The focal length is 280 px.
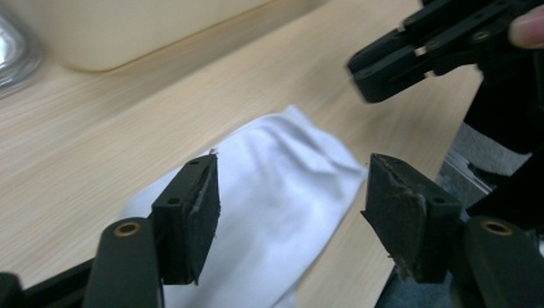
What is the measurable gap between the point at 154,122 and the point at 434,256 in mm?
165

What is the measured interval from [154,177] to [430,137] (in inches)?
9.25

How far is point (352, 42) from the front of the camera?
291mm

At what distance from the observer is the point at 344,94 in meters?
0.247

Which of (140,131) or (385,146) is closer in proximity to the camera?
(140,131)

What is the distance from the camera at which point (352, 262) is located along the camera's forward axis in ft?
0.568

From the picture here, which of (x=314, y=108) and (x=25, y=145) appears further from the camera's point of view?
(x=314, y=108)

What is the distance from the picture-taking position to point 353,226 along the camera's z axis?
0.609ft

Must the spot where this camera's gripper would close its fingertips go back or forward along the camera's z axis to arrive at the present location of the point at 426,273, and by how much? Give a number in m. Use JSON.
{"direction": "back", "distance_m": 0.043}

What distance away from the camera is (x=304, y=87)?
235 millimetres

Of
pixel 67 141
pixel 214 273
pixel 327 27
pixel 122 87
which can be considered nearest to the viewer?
pixel 214 273

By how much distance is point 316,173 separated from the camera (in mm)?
161

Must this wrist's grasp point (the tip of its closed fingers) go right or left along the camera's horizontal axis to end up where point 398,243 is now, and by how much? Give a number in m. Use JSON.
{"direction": "right", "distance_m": 0.026}

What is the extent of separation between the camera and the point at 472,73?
341 mm

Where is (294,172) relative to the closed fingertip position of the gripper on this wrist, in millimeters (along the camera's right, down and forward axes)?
(3, 3, 48)

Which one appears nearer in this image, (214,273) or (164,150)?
(214,273)

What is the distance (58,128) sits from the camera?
0.157 meters

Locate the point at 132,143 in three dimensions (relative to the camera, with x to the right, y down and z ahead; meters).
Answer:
(-0.084, -0.007, 0.167)

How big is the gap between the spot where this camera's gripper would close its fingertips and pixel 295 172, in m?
0.049

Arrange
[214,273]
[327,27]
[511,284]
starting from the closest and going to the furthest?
[511,284]
[214,273]
[327,27]

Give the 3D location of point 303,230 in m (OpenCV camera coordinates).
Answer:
(0.017, 0.041, 0.149)

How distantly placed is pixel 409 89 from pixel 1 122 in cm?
31.9

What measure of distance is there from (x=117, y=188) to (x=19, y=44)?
0.379ft

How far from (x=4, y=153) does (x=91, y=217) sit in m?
0.056

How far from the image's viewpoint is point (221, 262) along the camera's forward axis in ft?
0.431

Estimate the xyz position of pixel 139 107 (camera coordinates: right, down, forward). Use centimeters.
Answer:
(-8.6, -3.0, 17.9)

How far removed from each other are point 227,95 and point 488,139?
1.503 meters
